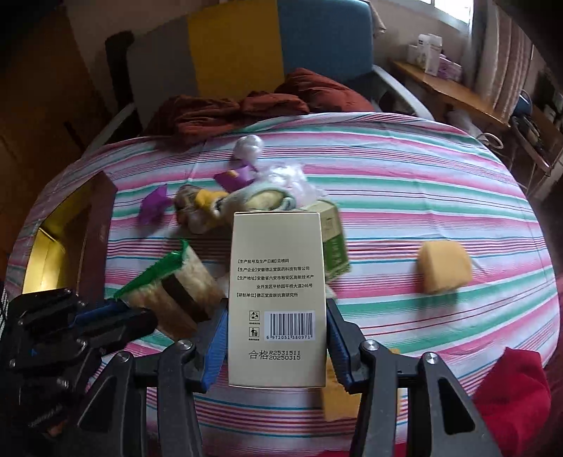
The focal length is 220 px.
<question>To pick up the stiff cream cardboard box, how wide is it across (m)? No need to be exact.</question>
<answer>0.05 m.</answer>
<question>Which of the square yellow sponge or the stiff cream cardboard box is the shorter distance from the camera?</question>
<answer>The stiff cream cardboard box.</answer>
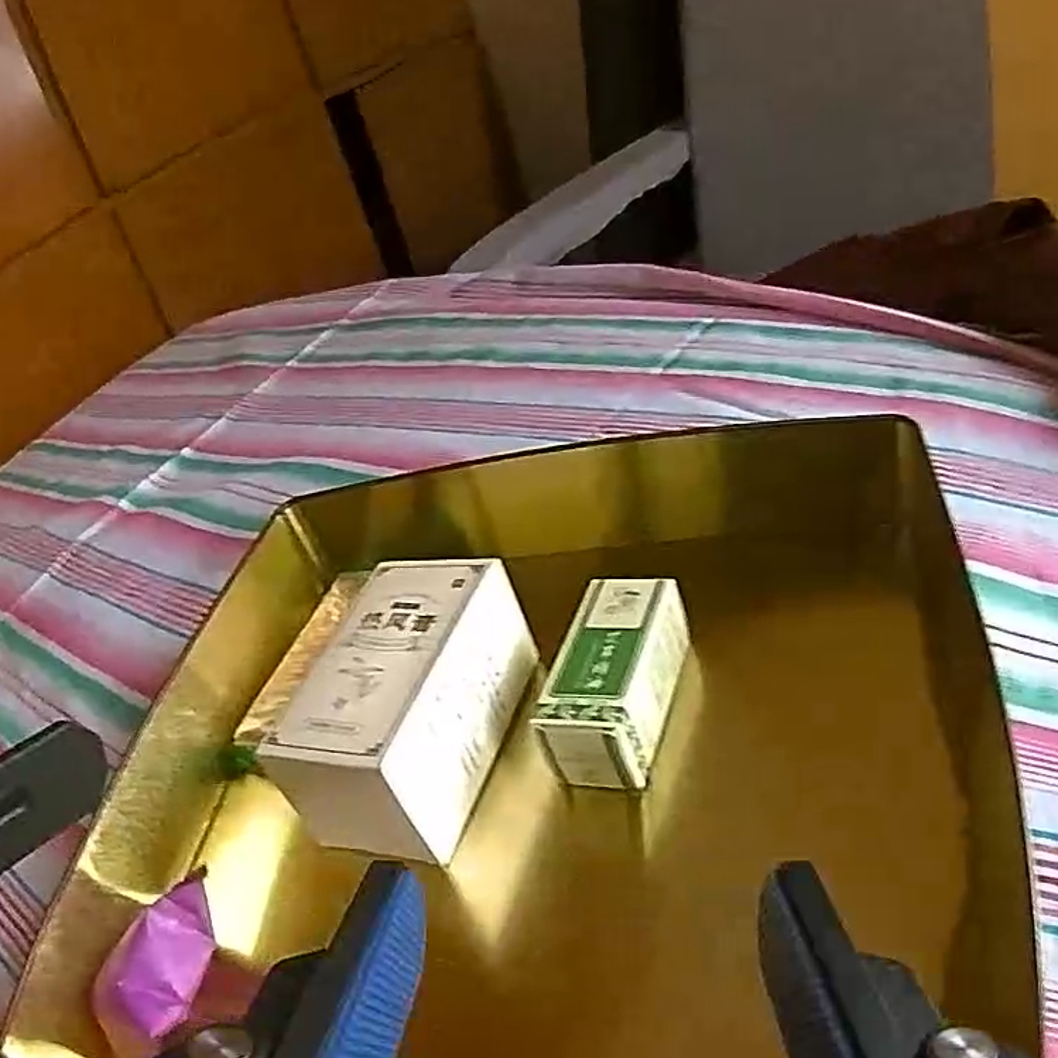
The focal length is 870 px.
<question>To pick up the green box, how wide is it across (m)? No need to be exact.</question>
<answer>0.04 m.</answer>
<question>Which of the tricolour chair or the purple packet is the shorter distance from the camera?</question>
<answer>The purple packet.</answer>
